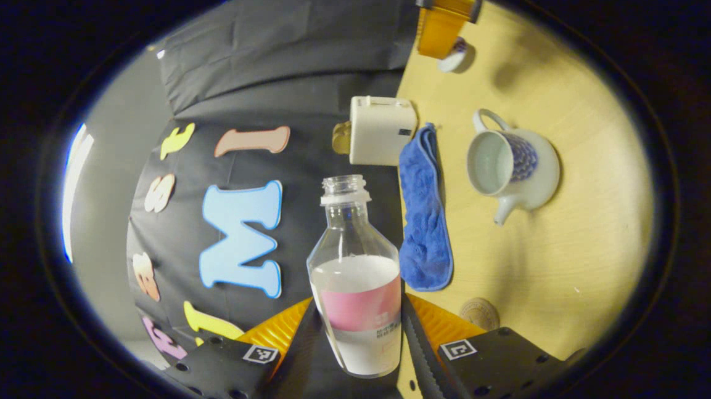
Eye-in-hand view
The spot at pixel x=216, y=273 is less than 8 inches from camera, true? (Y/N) N.
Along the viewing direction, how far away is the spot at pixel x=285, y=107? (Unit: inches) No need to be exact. Approx. 22 inches.
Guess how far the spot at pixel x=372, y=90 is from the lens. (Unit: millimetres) Approx. 584 millimetres.
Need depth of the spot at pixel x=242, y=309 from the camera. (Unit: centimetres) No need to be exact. Approx. 41 centimetres.
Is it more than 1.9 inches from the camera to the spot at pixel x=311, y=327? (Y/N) Y.
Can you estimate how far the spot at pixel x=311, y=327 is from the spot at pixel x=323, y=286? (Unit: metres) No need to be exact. Approx. 0.03 metres.
